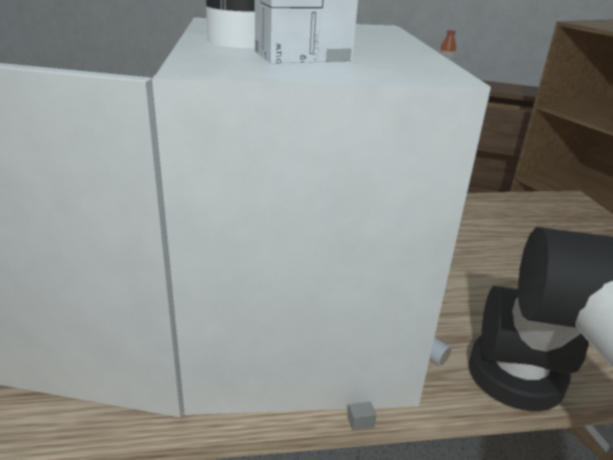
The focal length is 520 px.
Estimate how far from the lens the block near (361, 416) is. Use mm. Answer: 671mm.
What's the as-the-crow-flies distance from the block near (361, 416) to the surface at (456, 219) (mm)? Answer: 286mm.
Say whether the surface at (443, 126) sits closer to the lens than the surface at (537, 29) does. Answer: Yes.
